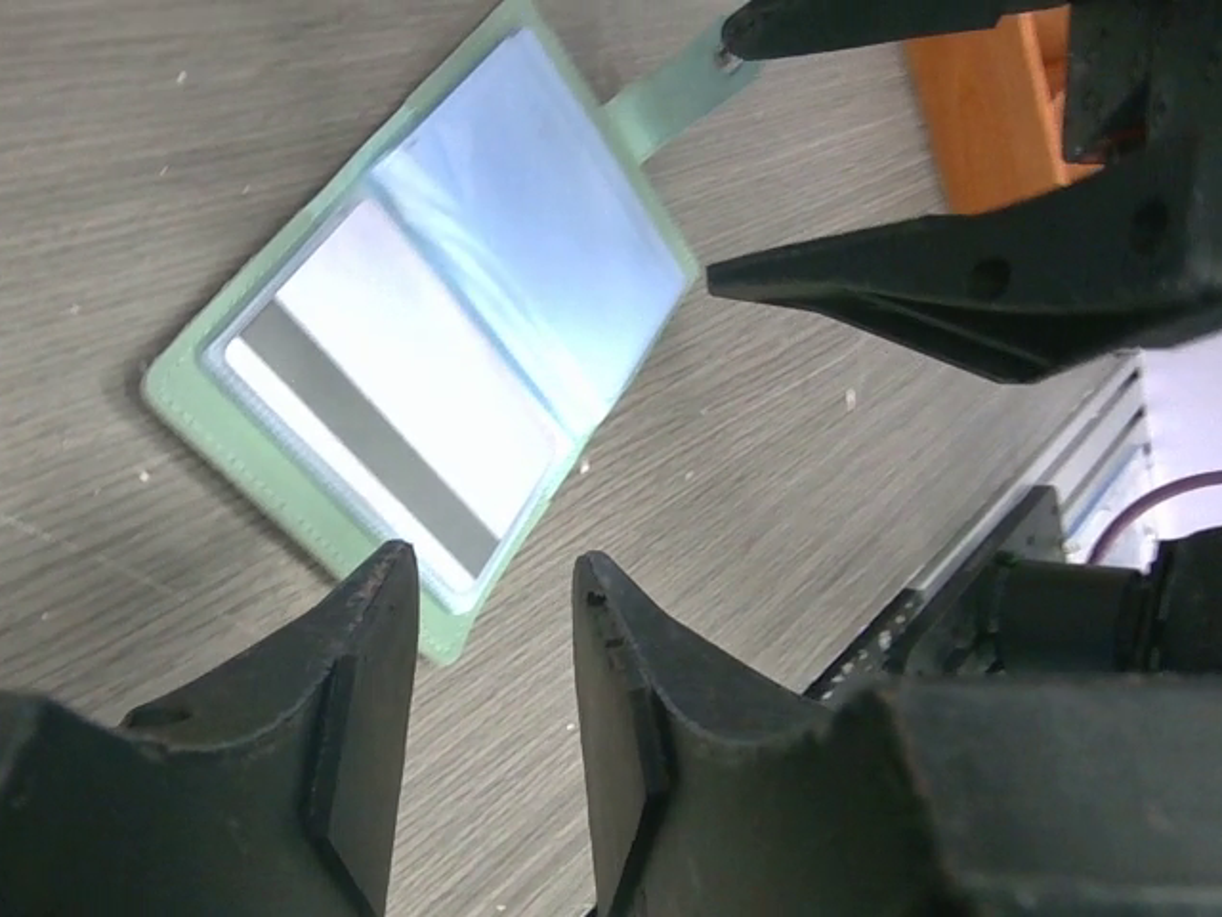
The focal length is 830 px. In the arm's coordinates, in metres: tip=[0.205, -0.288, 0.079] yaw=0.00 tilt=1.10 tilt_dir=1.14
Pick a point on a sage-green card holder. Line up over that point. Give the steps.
Sage-green card holder: pixel (396, 373)
Spot straight below the gripper: (327, 552)
Error right in the image ≈ 0.011 m
Error up in the image ≈ 0.043 m
Image right, in the arm's axes = (cos(yaw), sin(yaw)) = (cos(0.00), sin(0.00)) = (1.000, 0.000)
Image up, in the arm's axes = (-sin(yaw), cos(yaw)) = (0.000, 1.000)
Move = error right × image right + error up × image up = 0.011 × (1.000, 0.000) + 0.043 × (0.000, 1.000) = (0.011, 0.043) m
Goal = tip + move = (0.205, -0.288) + (0.011, 0.043) = (0.216, -0.245) m
Length of the move = √(0.011² + 0.043²) = 0.044 m
Already lined up (within 0.02 m)? 0.044 ≥ 0.02, so no
